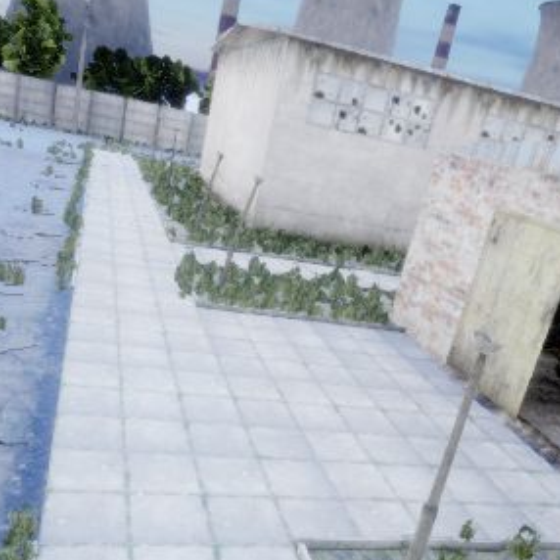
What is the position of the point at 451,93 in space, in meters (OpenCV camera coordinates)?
(7.31, -7.92, 27.54)

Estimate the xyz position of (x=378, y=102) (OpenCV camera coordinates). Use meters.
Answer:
(6.68, -11.92, 43.65)

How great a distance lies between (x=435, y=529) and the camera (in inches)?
339

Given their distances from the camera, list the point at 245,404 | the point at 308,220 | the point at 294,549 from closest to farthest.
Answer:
the point at 294,549
the point at 245,404
the point at 308,220

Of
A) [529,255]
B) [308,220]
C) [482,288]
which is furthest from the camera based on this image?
[308,220]

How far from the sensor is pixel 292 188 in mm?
26938

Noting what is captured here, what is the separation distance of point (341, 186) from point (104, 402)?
19.2m

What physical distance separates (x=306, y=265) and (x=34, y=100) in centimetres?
3959

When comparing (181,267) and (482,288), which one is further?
(181,267)

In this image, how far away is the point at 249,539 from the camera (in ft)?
24.7

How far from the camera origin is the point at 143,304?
50.0 feet

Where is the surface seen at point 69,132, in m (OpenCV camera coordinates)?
(-17.93, -12.40, 54.05)

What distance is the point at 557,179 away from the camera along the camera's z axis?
1289 centimetres

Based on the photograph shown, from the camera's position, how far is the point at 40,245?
1831cm

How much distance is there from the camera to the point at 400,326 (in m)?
18.0

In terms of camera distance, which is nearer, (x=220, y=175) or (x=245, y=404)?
(x=245, y=404)

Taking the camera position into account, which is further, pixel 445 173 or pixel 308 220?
pixel 308 220

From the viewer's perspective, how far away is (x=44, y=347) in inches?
458

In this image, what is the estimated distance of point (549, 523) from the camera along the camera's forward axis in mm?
9402

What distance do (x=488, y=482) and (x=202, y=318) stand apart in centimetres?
768

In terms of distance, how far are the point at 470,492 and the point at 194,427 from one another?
4.53 metres

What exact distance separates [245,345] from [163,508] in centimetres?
644

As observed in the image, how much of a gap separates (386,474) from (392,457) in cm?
65
